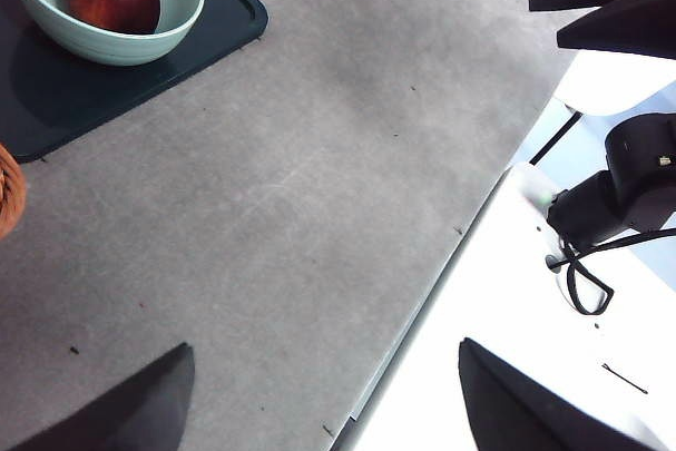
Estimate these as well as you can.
Operator: The bowl at [157, 43] is the target. How far do I shift sideways and vertically to align?
Robot: 114 millimeters to the left and 71 millimeters up
Operator: The dark tray at [38, 96] is the target. How far do I shift sideways and vertically to align?
Robot: 190 millimeters to the left and 39 millimeters up
Operator: Approach-axis distance from fingertips to the bowl at [157, 43], please.
Robot: 254 millimeters
Operator: What is the forward (approach-axis) distance from the jaw tips to the dark tray at [38, 96]?
Robot: 236 millimeters
